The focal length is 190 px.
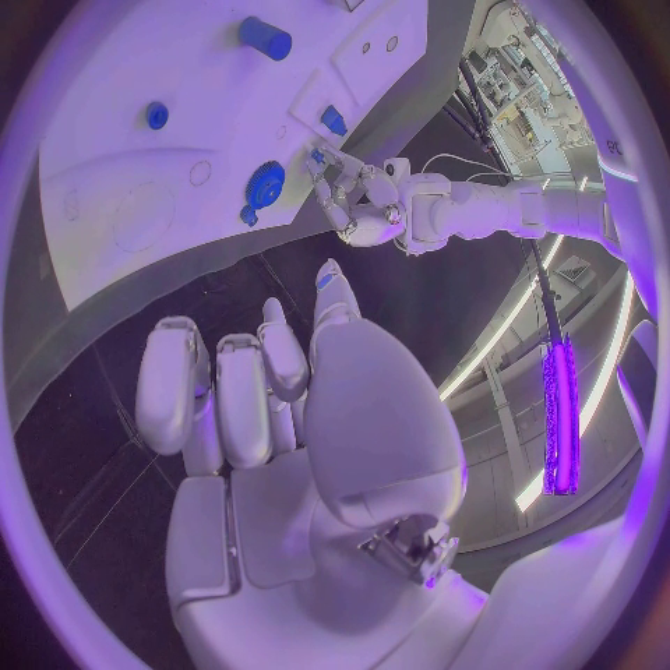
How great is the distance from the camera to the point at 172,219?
0.468ft

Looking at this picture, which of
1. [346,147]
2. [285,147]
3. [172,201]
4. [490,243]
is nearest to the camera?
[172,201]

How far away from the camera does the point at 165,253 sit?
0.16m

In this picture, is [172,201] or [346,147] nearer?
[172,201]

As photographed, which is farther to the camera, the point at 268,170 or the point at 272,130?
the point at 268,170

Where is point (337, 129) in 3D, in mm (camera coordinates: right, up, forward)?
(12, 228, 201)

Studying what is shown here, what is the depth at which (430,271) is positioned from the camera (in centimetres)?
82.4

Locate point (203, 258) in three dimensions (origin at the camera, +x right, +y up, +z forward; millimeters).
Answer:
(-186, 89, 234)

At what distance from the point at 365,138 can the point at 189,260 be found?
15.16 inches

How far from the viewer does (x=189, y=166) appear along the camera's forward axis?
4.61 inches

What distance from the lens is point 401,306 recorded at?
92.3 cm

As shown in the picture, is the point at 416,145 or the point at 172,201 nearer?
the point at 172,201

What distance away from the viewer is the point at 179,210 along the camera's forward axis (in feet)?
0.47

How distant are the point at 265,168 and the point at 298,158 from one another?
2.61 inches

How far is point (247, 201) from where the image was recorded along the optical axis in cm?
21.0

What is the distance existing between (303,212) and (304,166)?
5.52 inches

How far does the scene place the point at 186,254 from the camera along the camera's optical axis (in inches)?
7.79

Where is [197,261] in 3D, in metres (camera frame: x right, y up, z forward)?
(-0.191, 0.084, 0.227)

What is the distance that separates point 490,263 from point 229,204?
3.589ft

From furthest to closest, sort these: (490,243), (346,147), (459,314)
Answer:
(459,314)
(490,243)
(346,147)

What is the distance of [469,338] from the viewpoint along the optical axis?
2.965 ft

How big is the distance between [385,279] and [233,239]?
0.77 metres

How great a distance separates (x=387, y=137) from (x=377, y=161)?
96mm
